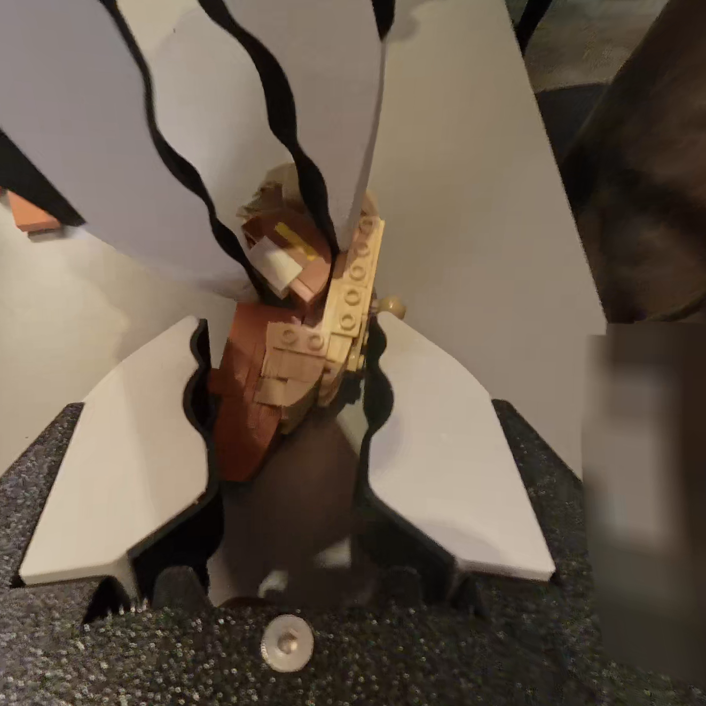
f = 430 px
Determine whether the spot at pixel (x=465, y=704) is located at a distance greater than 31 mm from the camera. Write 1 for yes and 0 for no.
1
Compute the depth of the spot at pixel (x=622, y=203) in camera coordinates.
around 222 mm
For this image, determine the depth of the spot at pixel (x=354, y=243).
around 136 mm
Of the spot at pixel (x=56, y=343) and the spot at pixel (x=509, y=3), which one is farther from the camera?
the spot at pixel (x=509, y=3)
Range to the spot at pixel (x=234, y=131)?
around 194 mm
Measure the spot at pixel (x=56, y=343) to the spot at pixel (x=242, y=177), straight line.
around 105 mm
